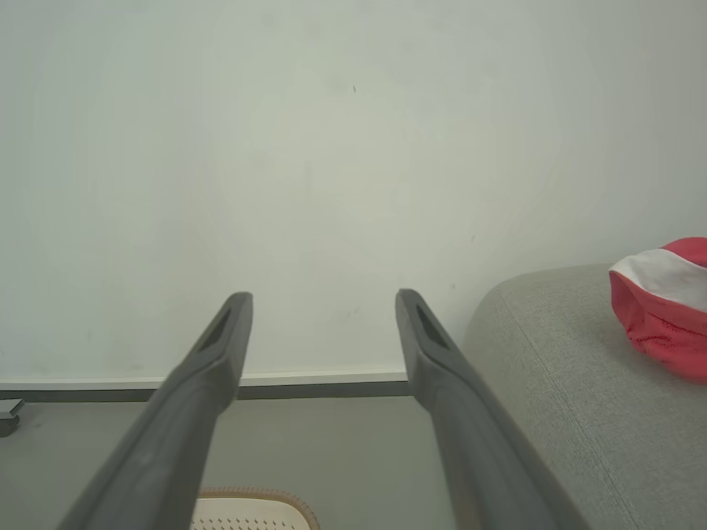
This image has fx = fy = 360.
I need the actual distance from the caster at (1, 426) to the red garment at (706, 316), not the on-screen one.
[A] 382 mm
[B] 658 mm
[C] 1133 mm
[C]
Quick sanity check: the red garment at (706, 316) more than 500 mm out from the camera?
[A] No
[B] Yes
[A]
From where the camera is, is the caster at (1, 426) the more distant one compared to the surface at (267, 100)?
[A] Yes
[B] No
[A]
What's the distance to the surface at (2, 466) from the camera position?
[A] 3503 mm
[B] 1973 mm
[C] 1111 mm
[D] 626 mm
[D]
